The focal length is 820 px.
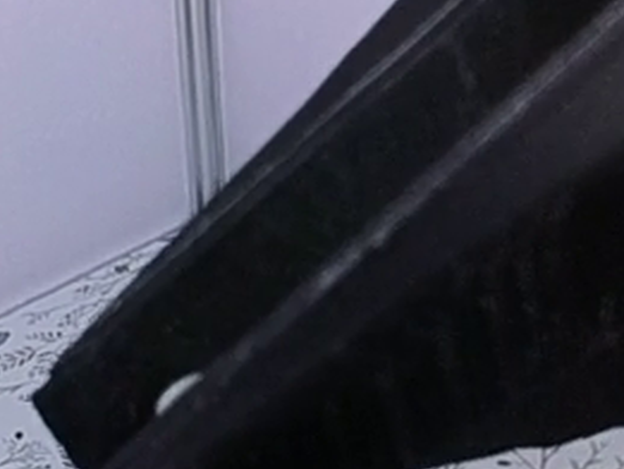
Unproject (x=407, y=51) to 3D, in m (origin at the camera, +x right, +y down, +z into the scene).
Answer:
(0.008, -0.015, 0.068)

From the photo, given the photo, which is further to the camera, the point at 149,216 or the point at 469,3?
the point at 149,216

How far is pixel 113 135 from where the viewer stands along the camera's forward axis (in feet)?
2.58

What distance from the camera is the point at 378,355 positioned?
0.142 ft

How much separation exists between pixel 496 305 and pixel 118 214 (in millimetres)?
799

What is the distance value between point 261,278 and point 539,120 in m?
0.03

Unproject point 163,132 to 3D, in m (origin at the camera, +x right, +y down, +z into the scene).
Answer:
(-0.155, -0.108, 0.845)

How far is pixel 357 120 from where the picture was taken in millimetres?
67

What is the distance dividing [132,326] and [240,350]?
0.02m

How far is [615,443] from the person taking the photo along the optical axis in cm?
50.8

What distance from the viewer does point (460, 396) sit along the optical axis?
0.04 metres

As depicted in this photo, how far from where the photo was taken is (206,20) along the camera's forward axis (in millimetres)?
832

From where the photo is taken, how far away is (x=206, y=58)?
84.6 cm

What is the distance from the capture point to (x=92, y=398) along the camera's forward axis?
0.220ft

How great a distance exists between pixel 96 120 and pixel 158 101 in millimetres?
88

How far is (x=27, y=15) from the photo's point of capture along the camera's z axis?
0.67m

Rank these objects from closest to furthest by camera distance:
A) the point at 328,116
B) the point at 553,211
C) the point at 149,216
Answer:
the point at 553,211
the point at 328,116
the point at 149,216

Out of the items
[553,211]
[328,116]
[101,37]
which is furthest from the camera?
[101,37]

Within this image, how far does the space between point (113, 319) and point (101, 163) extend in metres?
0.74

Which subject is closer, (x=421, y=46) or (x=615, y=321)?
(x=615, y=321)

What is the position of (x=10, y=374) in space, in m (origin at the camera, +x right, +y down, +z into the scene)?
(-0.231, 0.106, 0.589)

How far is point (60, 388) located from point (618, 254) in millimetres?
47
